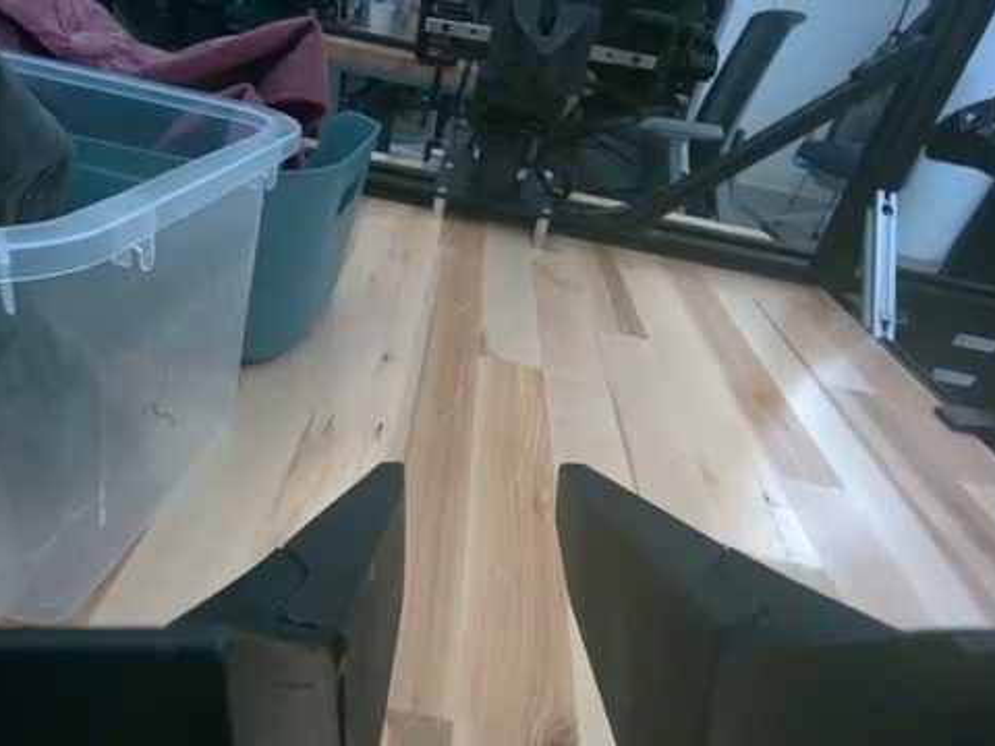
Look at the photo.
required lateral move for the fabric at x=262, y=65:
Left.
the fabric at x=262, y=65 forward separation from fingertips along the gripper's axis:
26.0 cm.
